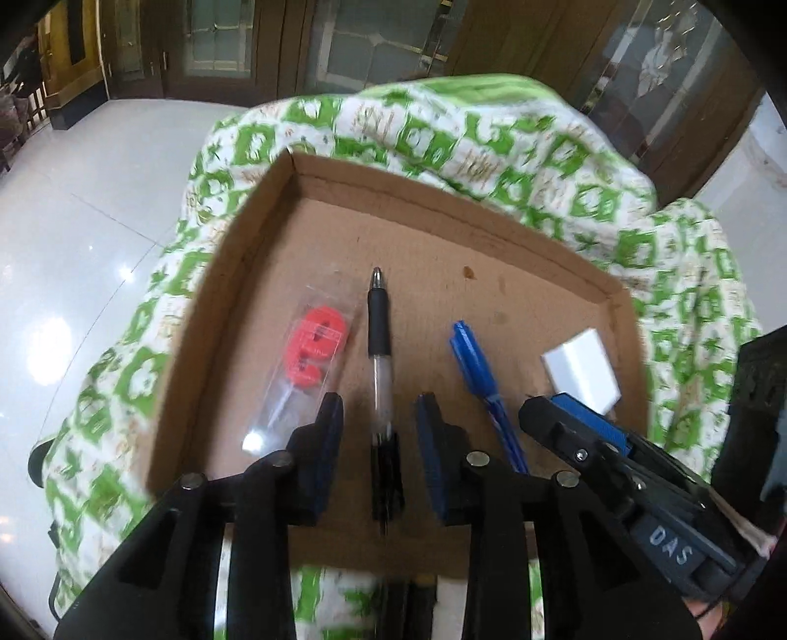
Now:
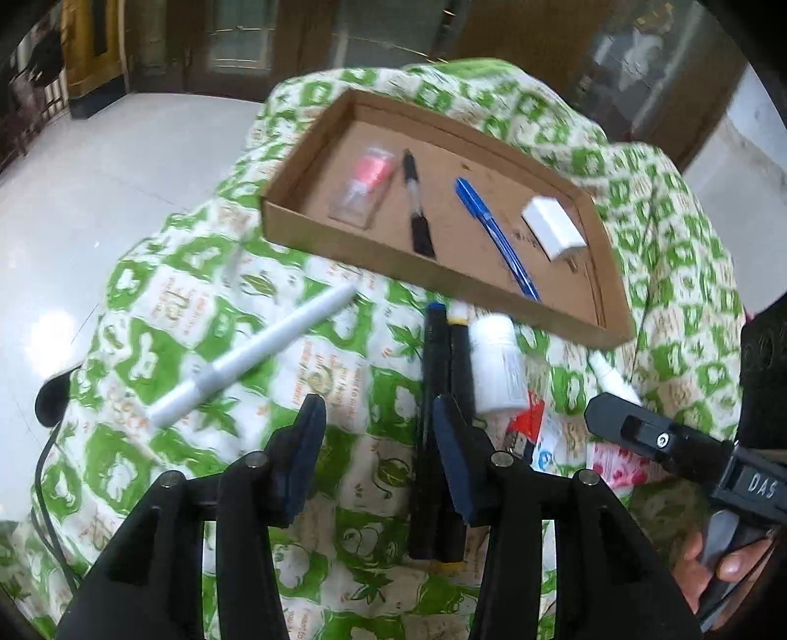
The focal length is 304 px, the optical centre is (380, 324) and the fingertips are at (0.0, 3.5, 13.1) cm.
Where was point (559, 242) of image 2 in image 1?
[585, 398]
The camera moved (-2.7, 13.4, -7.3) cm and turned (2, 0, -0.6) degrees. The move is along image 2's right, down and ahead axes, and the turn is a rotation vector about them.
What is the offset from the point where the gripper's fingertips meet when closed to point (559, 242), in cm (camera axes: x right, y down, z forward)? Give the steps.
Same point in image 1: (585, 398)
Lens distortion: too large to triangulate
Depth by eye ≈ 22.6 cm
Right of the camera ≈ 15.7 cm
Down from the camera ≈ -7.2 cm
From the fingertips = (right, down, depth) - fingertips = (15.7, -7.2, 22.6) - (0.0, 3.5, 13.1) = (15.7, -10.7, 9.5) cm
Between the fingers? no
